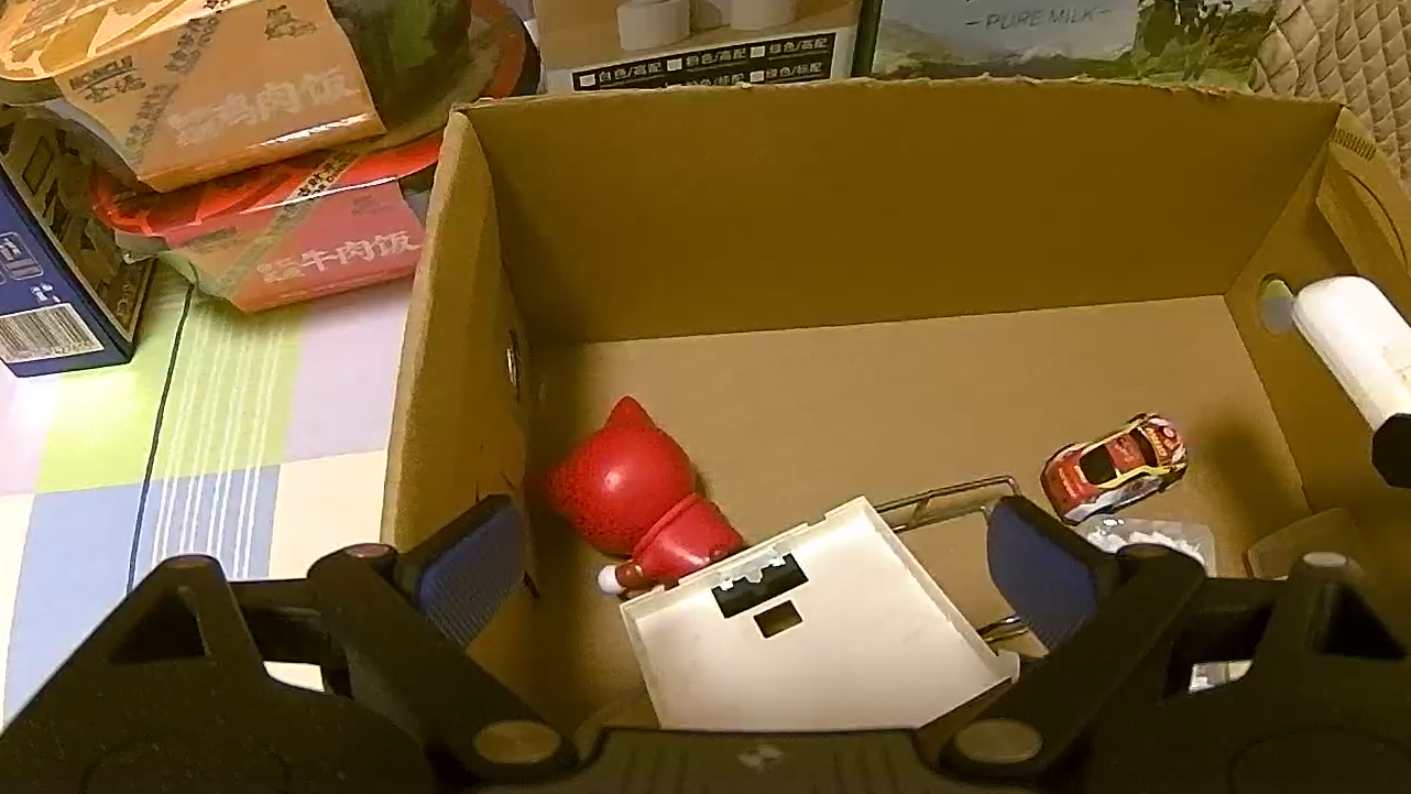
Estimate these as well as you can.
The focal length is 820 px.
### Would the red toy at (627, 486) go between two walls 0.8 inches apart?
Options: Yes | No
No

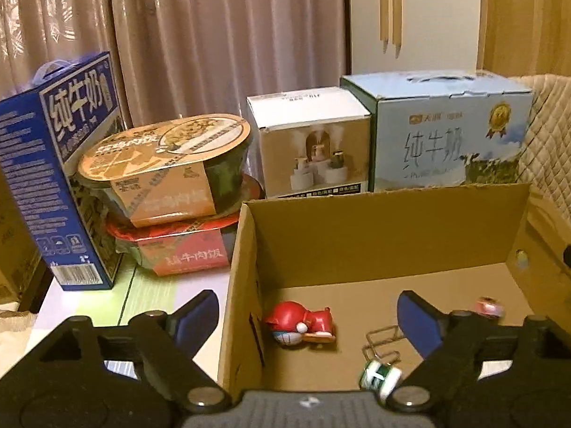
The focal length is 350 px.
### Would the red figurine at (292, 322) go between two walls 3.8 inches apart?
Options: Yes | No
Yes

